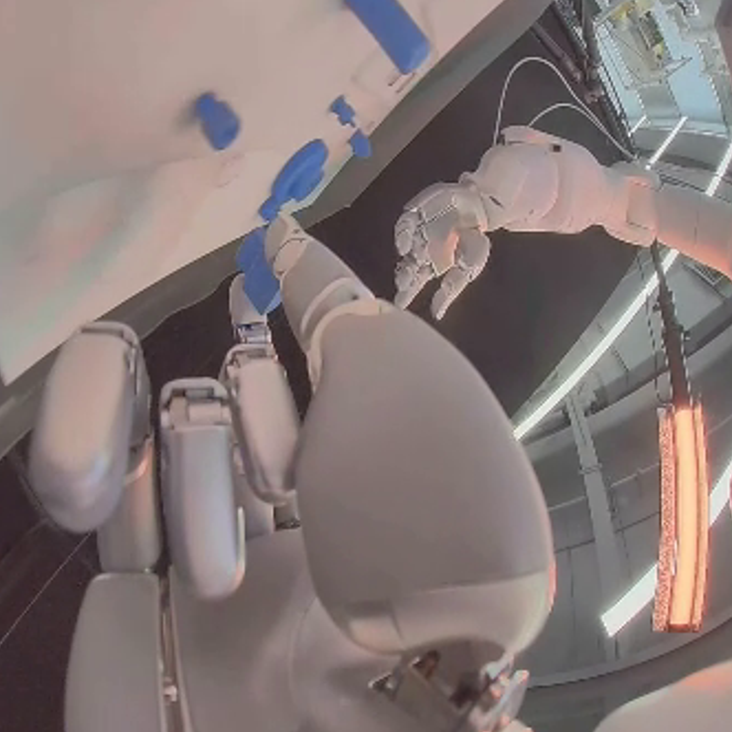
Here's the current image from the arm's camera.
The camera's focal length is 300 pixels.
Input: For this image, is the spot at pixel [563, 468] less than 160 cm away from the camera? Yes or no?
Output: no
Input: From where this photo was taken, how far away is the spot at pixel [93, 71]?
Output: approximately 4 cm
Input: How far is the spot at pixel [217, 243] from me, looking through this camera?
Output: approximately 23 cm
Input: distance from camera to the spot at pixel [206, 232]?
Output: approximately 19 cm
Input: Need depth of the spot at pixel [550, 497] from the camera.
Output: approximately 227 cm
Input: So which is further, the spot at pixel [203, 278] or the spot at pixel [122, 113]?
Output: the spot at pixel [203, 278]
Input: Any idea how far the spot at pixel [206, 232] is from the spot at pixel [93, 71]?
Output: approximately 17 cm
